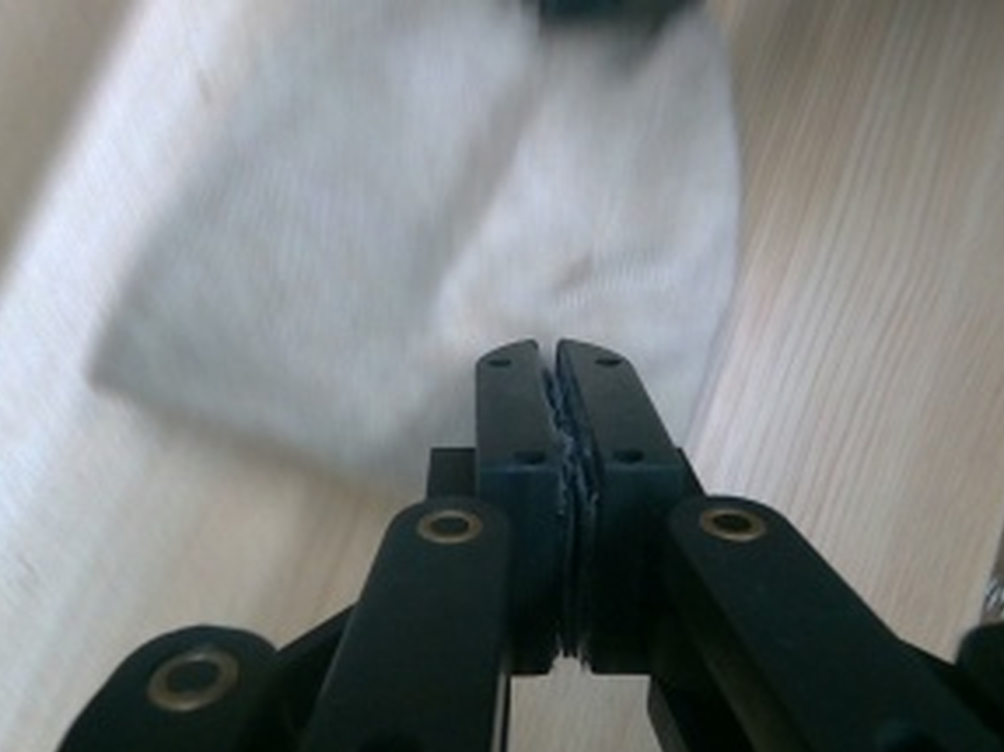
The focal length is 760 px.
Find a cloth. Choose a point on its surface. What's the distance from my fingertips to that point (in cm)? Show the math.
Where the fingertips would meet: pixel (527, 387), depth ≈ 10.8 cm
Cloth: pixel (460, 194), depth ≈ 11.8 cm
Ahead = object depth - fingertip depth = 11.8 - 10.8 = 1.0 cm
Right of the fingertips ≈ -1.0 cm
Down from the fingertips ≈ -3.0 cm
Distance = √(ahead² + right² + down²) = √(1.0² + (-1.0)² + (-3.0)²) = 3.3 cm
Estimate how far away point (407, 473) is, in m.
0.112
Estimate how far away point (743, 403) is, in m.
0.133
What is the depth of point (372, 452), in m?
0.113
